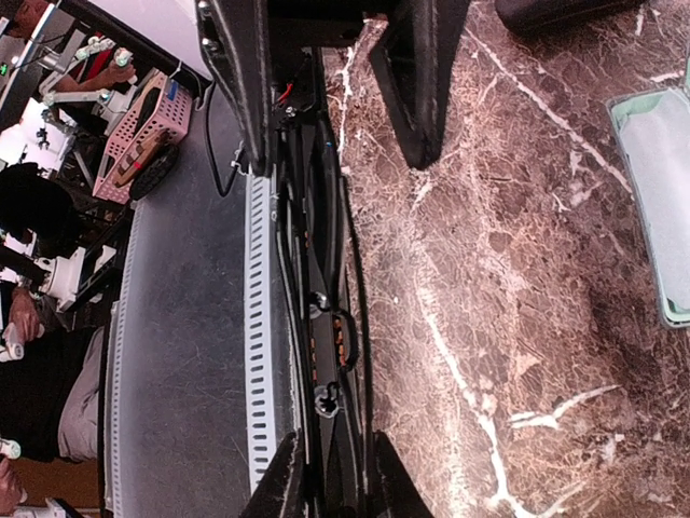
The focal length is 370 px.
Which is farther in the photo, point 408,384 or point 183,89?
point 183,89

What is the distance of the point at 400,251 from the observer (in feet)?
0.943

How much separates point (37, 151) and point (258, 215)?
11.124ft

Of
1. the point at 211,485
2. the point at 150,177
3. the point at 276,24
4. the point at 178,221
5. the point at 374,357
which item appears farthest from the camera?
the point at 150,177

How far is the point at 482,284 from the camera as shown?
0.783 ft

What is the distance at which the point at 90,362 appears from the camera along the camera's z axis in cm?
71.4

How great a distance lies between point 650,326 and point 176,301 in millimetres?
505

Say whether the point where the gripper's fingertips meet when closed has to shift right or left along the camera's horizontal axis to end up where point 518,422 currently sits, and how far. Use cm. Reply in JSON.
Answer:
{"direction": "right", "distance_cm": 11.3}

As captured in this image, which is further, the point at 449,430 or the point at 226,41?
the point at 449,430

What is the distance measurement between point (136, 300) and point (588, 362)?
24.21 inches

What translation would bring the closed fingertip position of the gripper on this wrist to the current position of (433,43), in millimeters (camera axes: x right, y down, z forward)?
(31, -121, 8)

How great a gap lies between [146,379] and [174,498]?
0.582 ft

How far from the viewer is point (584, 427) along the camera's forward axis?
168 millimetres

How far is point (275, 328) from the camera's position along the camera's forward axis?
33.9 cm

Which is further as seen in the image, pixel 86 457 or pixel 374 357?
pixel 86 457

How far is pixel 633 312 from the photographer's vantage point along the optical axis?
0.559ft

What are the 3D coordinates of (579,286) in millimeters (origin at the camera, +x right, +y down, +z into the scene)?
(153, 17, 197)

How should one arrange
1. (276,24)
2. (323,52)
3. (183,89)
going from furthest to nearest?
(183,89) → (323,52) → (276,24)

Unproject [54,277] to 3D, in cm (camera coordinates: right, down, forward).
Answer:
(-69.6, 4.5, 73.7)

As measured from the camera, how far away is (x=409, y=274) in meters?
0.277

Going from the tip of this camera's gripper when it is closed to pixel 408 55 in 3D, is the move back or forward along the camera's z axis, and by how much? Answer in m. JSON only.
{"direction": "forward", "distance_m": 0.035}

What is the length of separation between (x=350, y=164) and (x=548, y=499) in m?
0.321

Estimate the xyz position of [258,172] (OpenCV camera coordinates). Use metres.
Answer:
(-0.022, -0.025, 0.103)

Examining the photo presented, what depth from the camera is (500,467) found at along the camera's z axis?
0.622 feet

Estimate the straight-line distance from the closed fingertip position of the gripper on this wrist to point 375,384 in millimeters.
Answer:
177

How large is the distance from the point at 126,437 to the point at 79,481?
156.6cm

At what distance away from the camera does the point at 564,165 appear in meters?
0.223
